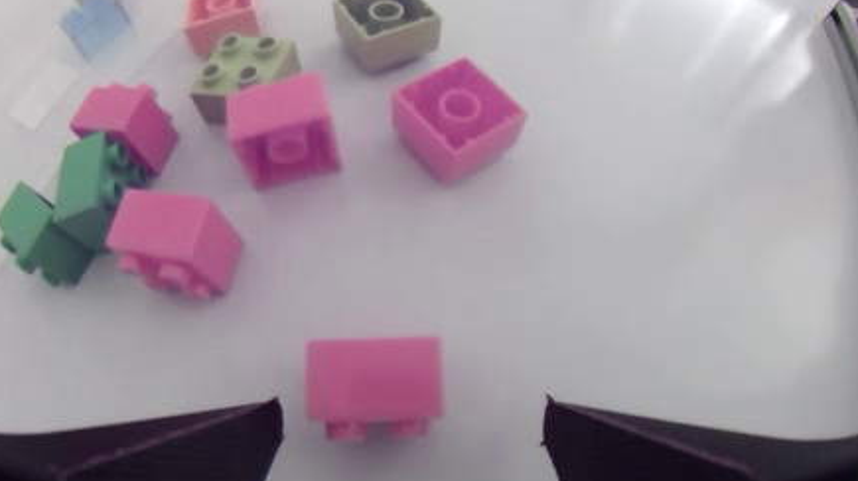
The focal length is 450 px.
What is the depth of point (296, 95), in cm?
12.2
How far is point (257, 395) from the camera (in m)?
0.129
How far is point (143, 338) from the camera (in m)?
0.132
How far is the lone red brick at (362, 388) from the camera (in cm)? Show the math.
True size ≈ 3.1 cm
Opposite edges: (306, 391), (442, 386)
Size in the image = √((442 − 306)² + (391 − 386)²) = 136 px
Depth = focal length × true size / size in the image = 450 × 3.1 / 136 = 10.3 cm
